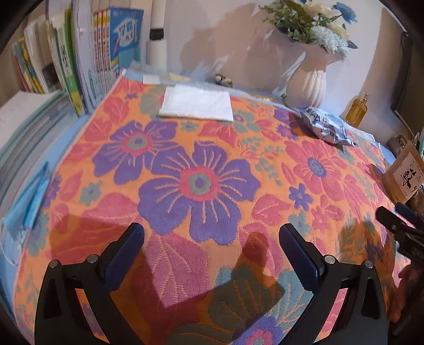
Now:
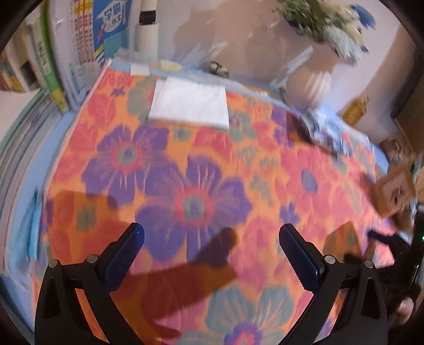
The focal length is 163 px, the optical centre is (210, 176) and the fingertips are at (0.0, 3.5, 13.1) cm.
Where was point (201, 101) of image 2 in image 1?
[207, 103]
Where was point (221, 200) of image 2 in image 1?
[227, 178]
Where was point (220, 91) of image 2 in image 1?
[224, 95]
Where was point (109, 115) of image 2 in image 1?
[122, 113]
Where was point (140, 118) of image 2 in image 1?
[151, 116]
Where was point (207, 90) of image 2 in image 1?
[212, 94]
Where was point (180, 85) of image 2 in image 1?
[188, 91]
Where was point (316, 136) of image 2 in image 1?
[318, 126]
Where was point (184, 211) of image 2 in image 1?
[190, 186]
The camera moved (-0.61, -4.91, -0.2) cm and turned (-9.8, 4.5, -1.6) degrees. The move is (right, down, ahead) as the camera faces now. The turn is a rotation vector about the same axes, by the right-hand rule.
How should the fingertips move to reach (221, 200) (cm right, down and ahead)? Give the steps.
Match in image 1: (227, 178)
Lens distortion: small
Corrected for the turn = (227, 178) rotated by (9.8, -4.5, 1.6) degrees = (215, 150)
Shift in y = 150 - 200 = -50 px
Pixels from centre = 150 - 176 = -26 px
Depth = (focal length * move down - pixels from centre * move ahead) / shift = (163 * (-4.91) - (-26) * (-0.2)) / (-50) = (-800.33 - 5.2) / (-50) = -805.53 / (-50) = 16.1 cm
Right of the camera = (x - centre x) * depth / focal length = (221 - 210) * 16.1 / 163 = 1.1 cm
Down from the camera = (y - centre y) * depth / focal length = (200 - 176) * 16.1 / 163 = 2.4 cm
From the fingertips = (right, down, depth) - fingertips = (1.1, 2.4, 16.1) - (0.0, 3.5, 13.1) = (1.1, -1.1, 3.0) cm
Between the fingers? no
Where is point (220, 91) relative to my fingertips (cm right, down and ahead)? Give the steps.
Match in image 1: (224, 95)
Lens distortion: noticeable, but triangulation still works here
Corrected for the turn = (224, 95) rotated by (9.8, -4.5, 1.6) degrees = (215, 57)
Shift in y = 57 - 91 = -34 px
Pixels from centre = 57 - 176 = -119 px
Depth = (focal length * move down - pixels from centre * move ahead) / shift = (163 * (-4.91) - (-119) * (-0.2)) / (-34) = (-800.33 - 23.8) / (-34) = -824.13 / (-34) = 24.2 cm
Right of the camera: about 1.7 cm
Down from the camera: about -14.0 cm
From the fingertips = (right, down, depth) - fingertips = (1.7, -14.0, 24.2) - (0.0, 3.5, 13.1) = (1.7, -17.5, 11.1) cm
Between the fingers? no
